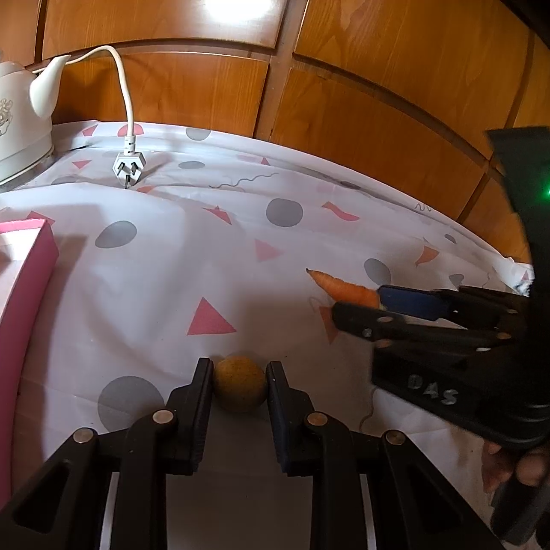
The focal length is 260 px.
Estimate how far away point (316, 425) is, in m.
0.073
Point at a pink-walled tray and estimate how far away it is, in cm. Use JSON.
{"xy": [25, 300], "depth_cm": 10.2}
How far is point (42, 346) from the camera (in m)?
0.105
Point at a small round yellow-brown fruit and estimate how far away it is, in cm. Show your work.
Position in the image: (239, 385)
Opposite edges: (240, 355), (240, 413)
Apparent size = 413 - 355 = 58 px
True size ~ 2.5 cm
Distance = focal length * true size / apparent size = 260 * 2.5 / 58 = 11.2 cm
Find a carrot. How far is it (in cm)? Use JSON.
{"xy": [337, 285], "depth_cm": 18.3}
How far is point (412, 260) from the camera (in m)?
0.225
